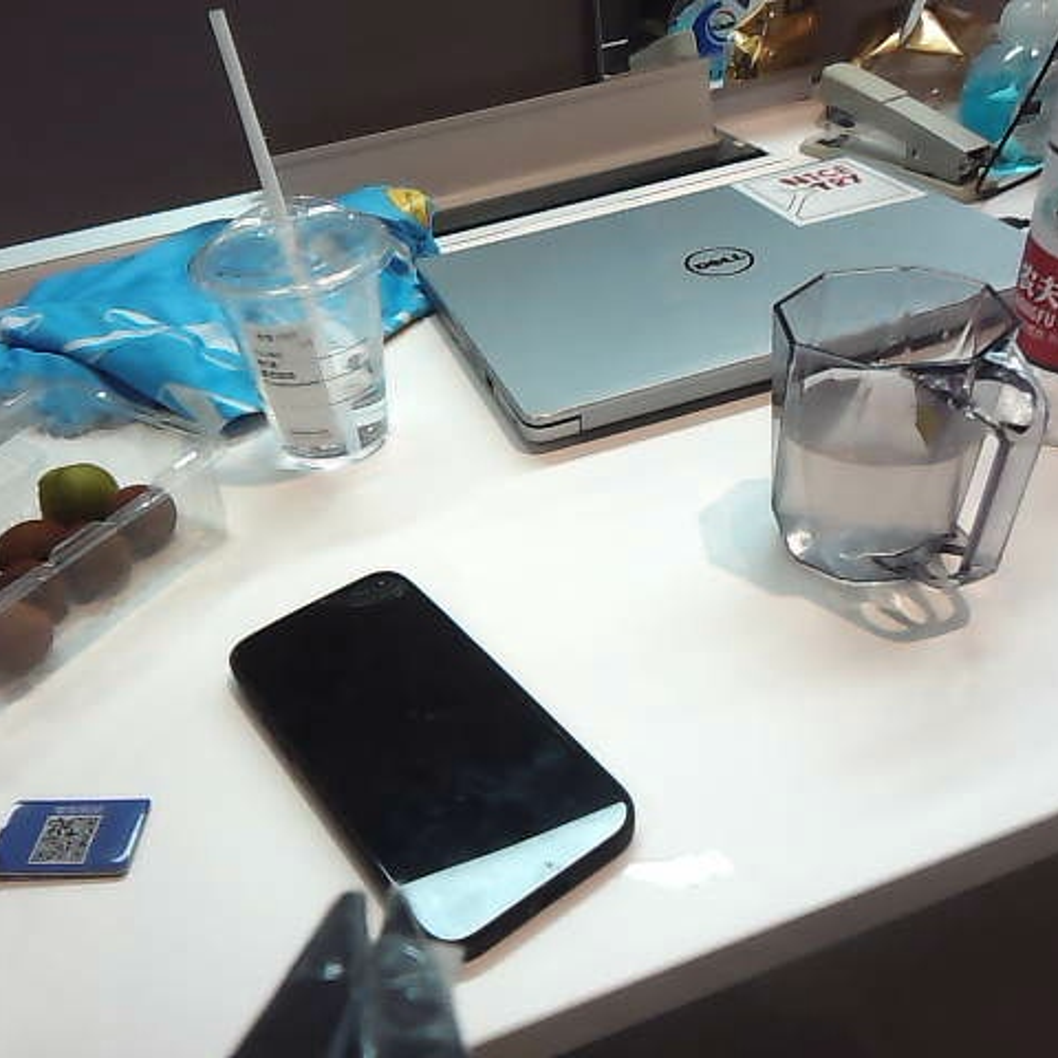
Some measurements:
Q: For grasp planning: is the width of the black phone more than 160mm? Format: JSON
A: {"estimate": false}
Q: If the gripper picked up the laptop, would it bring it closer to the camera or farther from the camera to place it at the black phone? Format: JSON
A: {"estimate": "closer"}
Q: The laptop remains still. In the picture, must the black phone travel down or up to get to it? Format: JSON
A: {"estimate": "up"}
